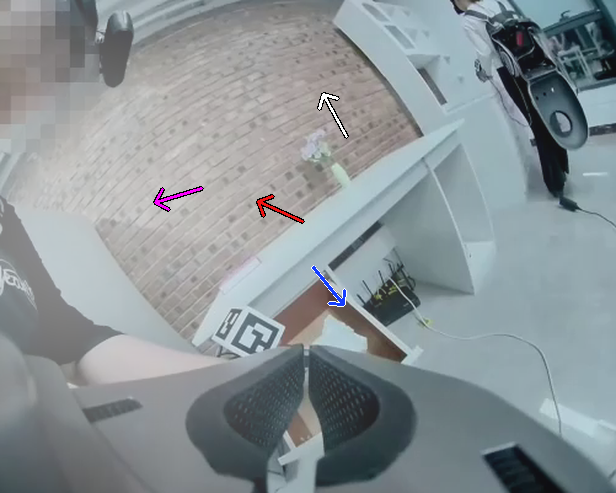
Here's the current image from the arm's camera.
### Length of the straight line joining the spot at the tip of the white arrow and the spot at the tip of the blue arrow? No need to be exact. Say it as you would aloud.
one hundred thirty-six centimetres

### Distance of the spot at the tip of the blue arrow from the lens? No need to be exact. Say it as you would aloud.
fifty-two centimetres

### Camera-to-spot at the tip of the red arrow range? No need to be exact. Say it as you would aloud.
one hundred one centimetres

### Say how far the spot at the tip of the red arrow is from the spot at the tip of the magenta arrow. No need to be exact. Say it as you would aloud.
fifty-eight centimetres

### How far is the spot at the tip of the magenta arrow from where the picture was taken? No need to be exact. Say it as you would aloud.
eighty-three centimetres

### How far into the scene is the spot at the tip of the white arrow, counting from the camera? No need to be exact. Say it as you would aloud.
one hundred ten centimetres

